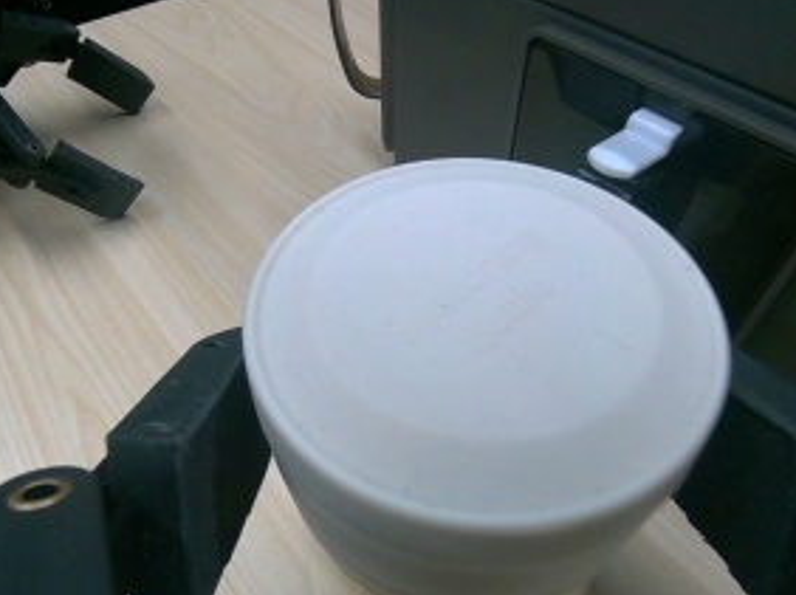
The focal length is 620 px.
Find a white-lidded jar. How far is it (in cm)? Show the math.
Pixel: (484, 384)
Edges: (258, 411), (718, 411)
Apparent size = 718 - 258 = 460 px
Real size: about 4.6 cm
Distance = focal length * real size / apparent size = 620 * 4.6 / 460 = 6.2 cm
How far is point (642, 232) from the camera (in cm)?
7.7
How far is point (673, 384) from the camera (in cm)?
6.2
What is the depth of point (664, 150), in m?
0.133
